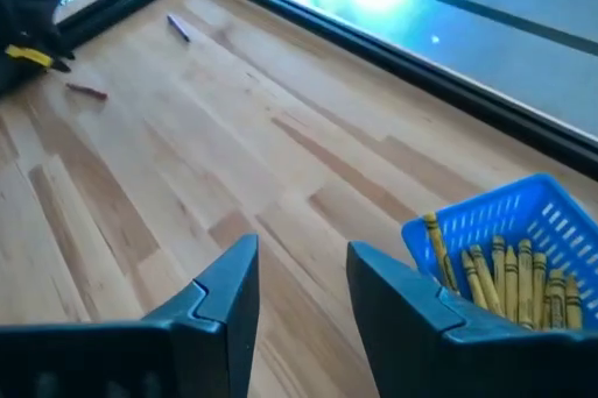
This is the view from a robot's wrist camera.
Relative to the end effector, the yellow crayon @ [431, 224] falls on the right.
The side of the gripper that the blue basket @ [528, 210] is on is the right.
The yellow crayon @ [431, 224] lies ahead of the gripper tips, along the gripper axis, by 139mm.
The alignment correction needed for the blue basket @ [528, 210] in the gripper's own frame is 177mm to the right and 58mm down.
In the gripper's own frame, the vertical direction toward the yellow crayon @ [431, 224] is down.
